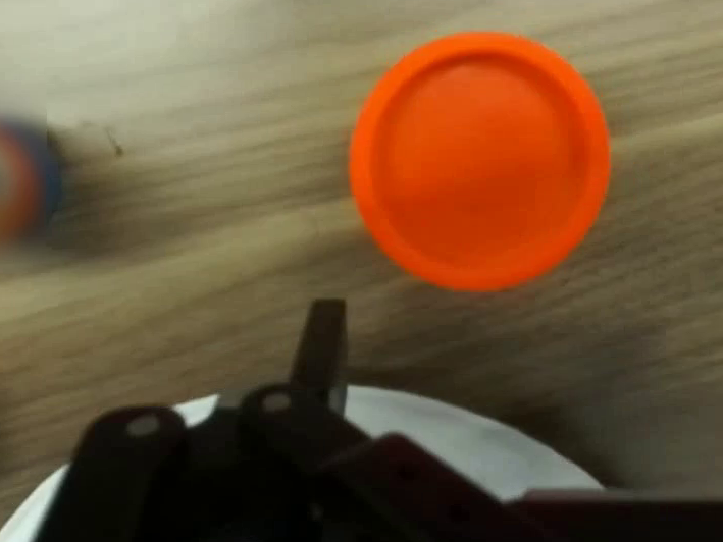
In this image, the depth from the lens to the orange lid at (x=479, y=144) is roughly 148 millimetres.
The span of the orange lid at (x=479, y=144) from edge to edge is 50 millimetres.
